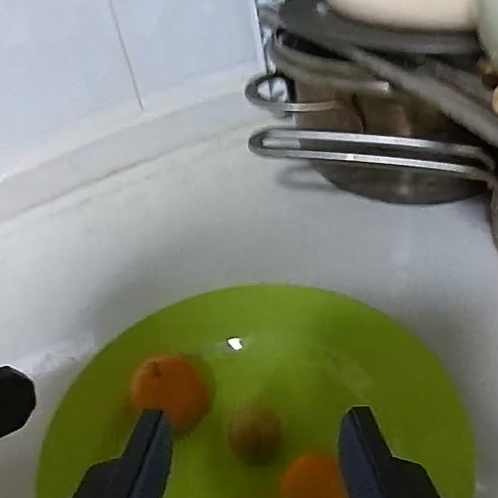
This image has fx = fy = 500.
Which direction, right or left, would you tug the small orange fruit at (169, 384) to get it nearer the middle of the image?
right
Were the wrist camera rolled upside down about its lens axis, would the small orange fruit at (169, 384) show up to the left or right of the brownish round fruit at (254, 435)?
right
